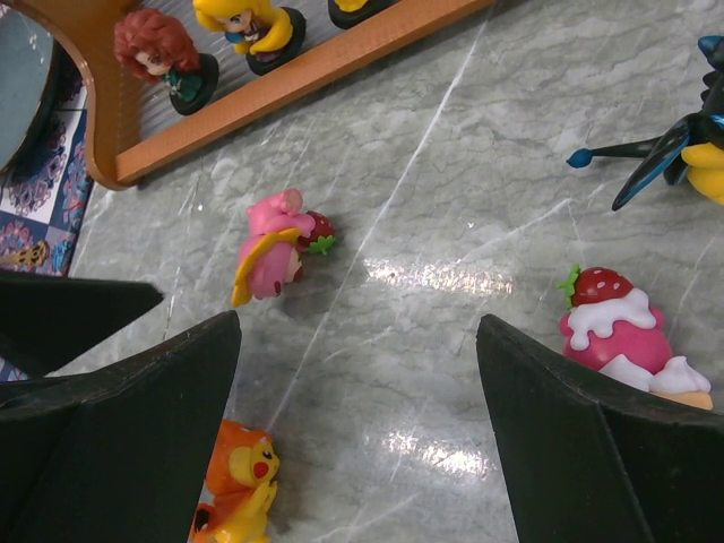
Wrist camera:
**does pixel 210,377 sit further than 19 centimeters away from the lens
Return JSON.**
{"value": false}

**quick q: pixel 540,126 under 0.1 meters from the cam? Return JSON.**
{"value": false}

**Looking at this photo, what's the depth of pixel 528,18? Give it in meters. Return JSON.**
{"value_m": 0.225}

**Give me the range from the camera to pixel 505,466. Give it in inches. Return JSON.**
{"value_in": 4.6}

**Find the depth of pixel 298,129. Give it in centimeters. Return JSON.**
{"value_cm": 28.9}

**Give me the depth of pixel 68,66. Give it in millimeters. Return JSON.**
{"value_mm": 449}

